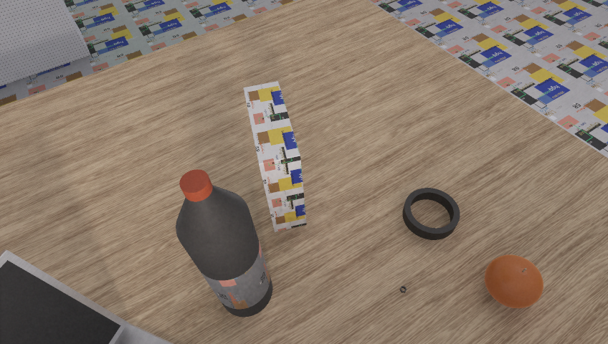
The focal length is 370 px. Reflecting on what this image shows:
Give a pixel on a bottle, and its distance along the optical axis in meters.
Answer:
[224, 244], 0.413 meters

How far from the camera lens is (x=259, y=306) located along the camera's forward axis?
0.583 meters

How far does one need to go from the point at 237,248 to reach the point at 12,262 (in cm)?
28.0

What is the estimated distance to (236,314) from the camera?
592mm

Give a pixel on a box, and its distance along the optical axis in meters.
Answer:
(277,155), 0.538 meters

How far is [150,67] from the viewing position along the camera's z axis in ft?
3.353

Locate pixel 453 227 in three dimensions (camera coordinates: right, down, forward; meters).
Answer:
(0.262, 0.097, 0.649)

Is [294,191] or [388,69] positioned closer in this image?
[294,191]

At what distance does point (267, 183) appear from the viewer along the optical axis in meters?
0.568

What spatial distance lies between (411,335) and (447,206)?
0.808ft

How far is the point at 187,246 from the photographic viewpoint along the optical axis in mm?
417

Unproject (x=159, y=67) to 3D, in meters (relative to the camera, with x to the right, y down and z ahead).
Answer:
(-0.399, -0.290, 1.022)

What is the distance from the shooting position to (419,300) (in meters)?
0.599

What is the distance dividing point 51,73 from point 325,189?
6.668 feet

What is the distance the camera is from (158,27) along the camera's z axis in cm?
228.7

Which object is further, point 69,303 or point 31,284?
point 69,303

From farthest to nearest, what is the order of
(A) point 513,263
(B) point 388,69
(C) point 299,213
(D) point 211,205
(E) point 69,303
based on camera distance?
(B) point 388,69, (C) point 299,213, (A) point 513,263, (E) point 69,303, (D) point 211,205

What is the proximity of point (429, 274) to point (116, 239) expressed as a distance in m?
0.570

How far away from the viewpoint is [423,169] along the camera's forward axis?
76.0 centimetres
